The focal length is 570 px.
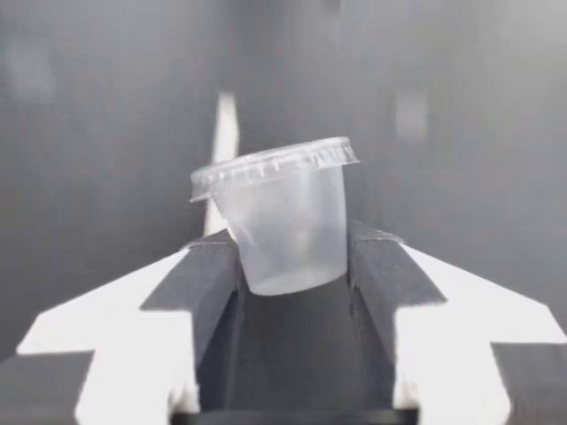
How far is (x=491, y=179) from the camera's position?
30.6 cm

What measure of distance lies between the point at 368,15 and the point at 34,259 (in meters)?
0.243

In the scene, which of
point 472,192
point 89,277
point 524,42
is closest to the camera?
point 89,277

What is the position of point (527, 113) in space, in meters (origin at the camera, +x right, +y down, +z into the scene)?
(0.134, -0.057, 0.333)

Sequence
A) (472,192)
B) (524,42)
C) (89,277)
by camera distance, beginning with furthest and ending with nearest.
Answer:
(524,42)
(472,192)
(89,277)

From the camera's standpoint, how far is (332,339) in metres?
0.246

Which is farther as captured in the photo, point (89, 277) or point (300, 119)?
point (300, 119)

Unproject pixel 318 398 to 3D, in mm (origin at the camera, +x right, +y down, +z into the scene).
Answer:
(7, 78, 233)

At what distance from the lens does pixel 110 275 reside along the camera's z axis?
252mm

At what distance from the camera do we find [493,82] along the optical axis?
0.342 metres

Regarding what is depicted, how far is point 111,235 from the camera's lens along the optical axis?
0.262m

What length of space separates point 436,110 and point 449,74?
3.1 cm

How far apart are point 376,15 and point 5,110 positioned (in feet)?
0.733

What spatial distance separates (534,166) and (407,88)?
8.4 cm

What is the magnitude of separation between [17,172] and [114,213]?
53 mm

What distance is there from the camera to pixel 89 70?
12.07 inches

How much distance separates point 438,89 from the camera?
0.334 m

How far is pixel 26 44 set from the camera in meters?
0.310

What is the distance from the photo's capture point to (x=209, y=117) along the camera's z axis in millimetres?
302

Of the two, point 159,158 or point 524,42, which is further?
point 524,42

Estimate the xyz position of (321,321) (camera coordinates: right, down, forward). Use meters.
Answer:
(0.009, 0.050, 0.250)

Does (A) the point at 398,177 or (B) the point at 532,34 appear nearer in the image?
(A) the point at 398,177

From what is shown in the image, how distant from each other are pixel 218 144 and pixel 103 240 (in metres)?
0.076
